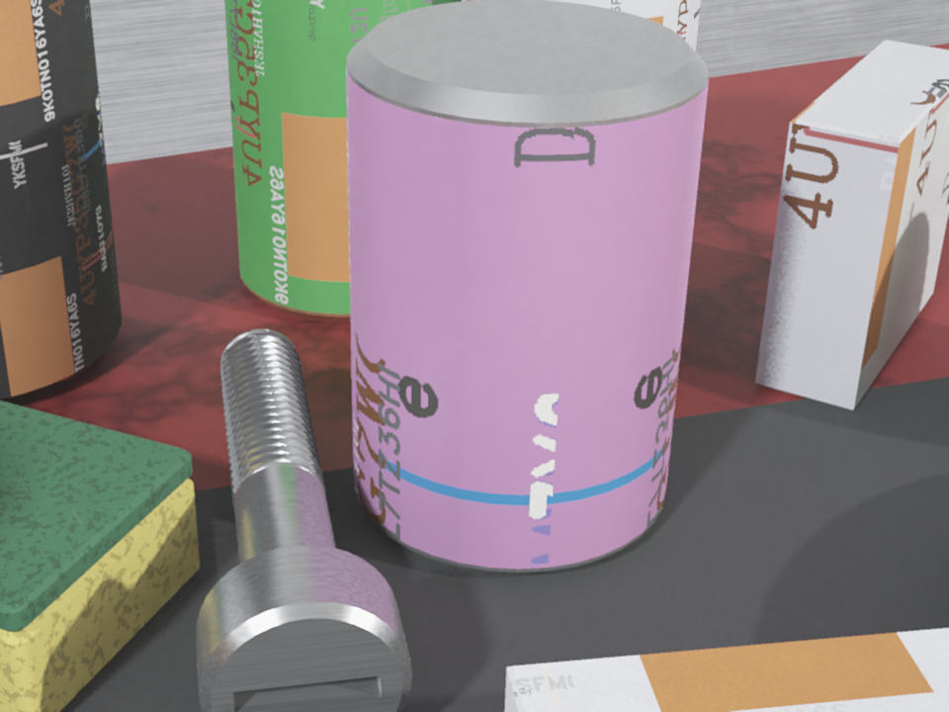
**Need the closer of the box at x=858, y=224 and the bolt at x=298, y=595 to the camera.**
The bolt

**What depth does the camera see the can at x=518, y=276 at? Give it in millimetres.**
285 mm

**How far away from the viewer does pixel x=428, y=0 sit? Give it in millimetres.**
391 mm

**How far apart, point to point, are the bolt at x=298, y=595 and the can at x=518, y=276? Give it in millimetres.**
75 mm

